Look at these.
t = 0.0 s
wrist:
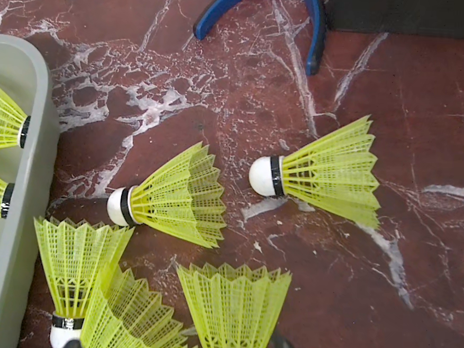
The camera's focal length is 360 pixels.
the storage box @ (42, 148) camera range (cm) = 23.3
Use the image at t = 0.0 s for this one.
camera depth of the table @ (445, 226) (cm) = 25.8
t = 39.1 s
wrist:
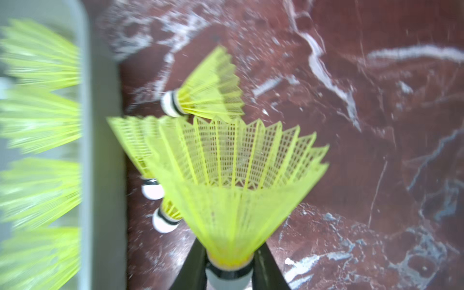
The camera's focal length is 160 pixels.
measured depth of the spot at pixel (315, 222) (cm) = 15.7
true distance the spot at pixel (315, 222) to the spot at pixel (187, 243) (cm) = 12.9
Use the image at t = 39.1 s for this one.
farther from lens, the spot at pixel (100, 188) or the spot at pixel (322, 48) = spot at pixel (322, 48)
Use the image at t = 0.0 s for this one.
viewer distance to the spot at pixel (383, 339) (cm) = 23.2
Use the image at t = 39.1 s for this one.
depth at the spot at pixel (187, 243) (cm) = 16.7
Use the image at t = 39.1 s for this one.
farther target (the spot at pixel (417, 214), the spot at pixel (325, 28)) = spot at pixel (325, 28)
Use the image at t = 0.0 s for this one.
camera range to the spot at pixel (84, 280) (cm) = 20.6
